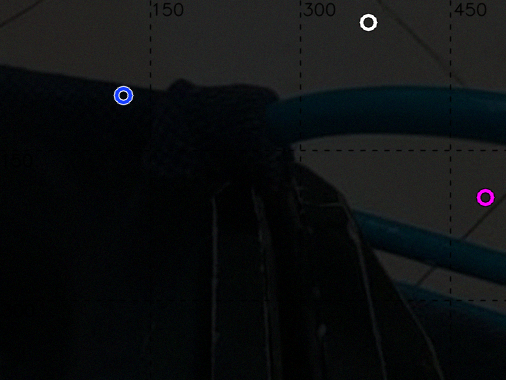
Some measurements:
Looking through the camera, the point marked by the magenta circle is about 922 mm away.
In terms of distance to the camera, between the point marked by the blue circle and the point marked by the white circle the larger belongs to the point marked by the white circle.
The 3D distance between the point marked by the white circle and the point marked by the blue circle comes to 883 mm.
